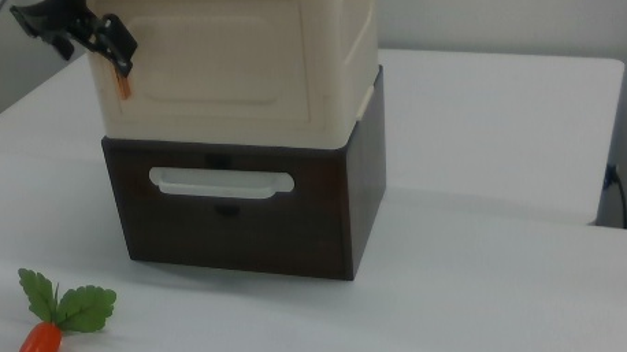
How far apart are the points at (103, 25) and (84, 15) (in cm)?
2.5
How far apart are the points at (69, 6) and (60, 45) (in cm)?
13.9
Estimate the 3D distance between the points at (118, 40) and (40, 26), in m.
0.09
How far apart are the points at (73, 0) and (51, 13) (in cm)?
2.8
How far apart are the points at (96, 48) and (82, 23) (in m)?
0.04
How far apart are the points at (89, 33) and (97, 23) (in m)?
0.02
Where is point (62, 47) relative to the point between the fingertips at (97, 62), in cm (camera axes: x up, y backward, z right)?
1.8, 0.3, -4.4
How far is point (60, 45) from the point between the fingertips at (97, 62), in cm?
5.0
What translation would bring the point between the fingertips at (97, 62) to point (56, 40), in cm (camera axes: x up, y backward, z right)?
2.4, 1.6, -4.8
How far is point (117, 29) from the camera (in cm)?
94.4
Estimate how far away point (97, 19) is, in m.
0.94
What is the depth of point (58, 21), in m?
0.92
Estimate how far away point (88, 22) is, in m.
0.94
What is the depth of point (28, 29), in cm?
101.2
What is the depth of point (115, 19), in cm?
93.8
